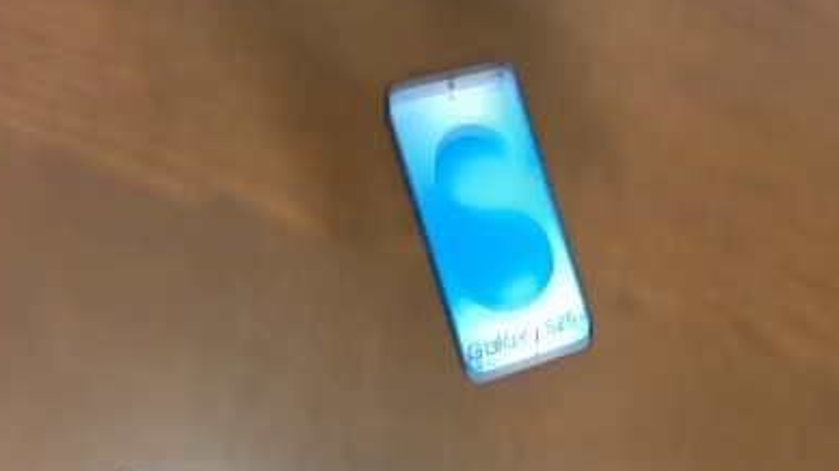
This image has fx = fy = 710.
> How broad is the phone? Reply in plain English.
That'd be about 0.073m.
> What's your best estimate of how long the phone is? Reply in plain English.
Looks like 0.163m.
